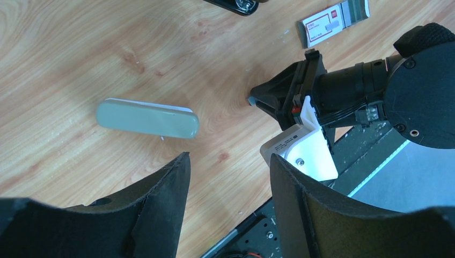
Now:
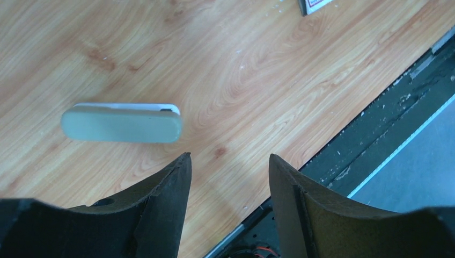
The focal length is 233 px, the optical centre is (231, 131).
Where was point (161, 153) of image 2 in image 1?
[172, 152]
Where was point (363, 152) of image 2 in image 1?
[346, 170]
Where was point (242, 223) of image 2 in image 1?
[236, 228]
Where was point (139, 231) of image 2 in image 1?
on the gripper
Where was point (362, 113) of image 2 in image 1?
[346, 135]
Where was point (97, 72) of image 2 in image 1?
[129, 74]
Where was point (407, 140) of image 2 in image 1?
[383, 163]
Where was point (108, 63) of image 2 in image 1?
[139, 67]
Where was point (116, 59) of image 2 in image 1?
[146, 65]
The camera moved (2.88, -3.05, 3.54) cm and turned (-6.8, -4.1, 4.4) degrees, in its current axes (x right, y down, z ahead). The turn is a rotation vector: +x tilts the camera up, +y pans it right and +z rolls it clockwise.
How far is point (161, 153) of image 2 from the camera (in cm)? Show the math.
Match in image 1: (172, 152)
Lens distortion: small
With the camera's turn undone = (172, 152) rotated by (6.8, 4.1, -4.4) degrees = (190, 128)
Shift in x = 190 - 161 = 29 px
Pixels from centre = 190 - 231 = -41 px
Depth = (focal length × move right - pixels from centre × move ahead) / shift = (233 × 2.88 - (-41) × 3.54) / 29 = (671.04 - (-145.14)) / 29 = 816.18 / 29 = 28.1 cm
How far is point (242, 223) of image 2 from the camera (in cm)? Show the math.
Match in image 1: (236, 228)
Lens distortion: small
With the camera's turn undone = (236, 228) rotated by (6.8, 4.1, -4.4) degrees = (258, 196)
Shift in y = 196 - 223 = -27 px
Pixels from centre = 196 - 131 = 65 px
Depth = (focal length × move down - pixels from centre × move ahead) / shift = (233 × (-3.05) - 65 × 3.54) / (-27) = (-710.65 - 230.1) / (-27) = -940.75 / (-27) = 34.8 cm
